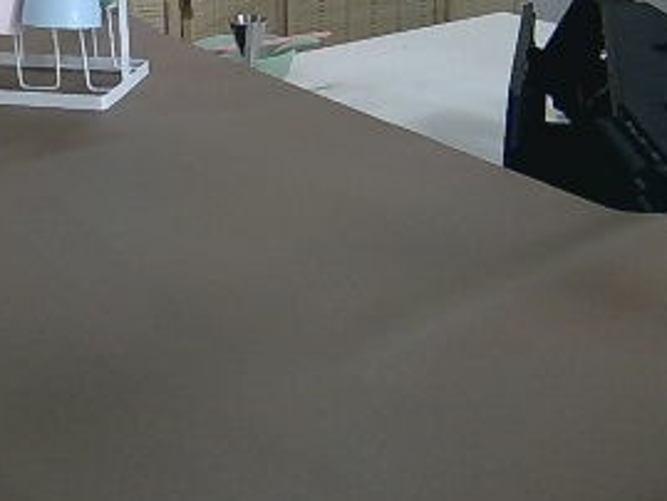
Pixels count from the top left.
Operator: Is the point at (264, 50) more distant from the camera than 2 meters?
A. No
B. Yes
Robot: A
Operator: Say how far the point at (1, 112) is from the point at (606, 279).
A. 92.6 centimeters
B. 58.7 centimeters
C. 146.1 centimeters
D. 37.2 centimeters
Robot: B
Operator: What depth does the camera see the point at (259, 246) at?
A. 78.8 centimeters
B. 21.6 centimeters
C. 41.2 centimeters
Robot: A
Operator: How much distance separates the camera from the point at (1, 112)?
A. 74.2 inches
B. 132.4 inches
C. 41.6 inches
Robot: C
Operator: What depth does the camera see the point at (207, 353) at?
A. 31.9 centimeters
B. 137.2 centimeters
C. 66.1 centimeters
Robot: C
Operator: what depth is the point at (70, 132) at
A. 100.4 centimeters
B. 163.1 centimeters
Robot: A
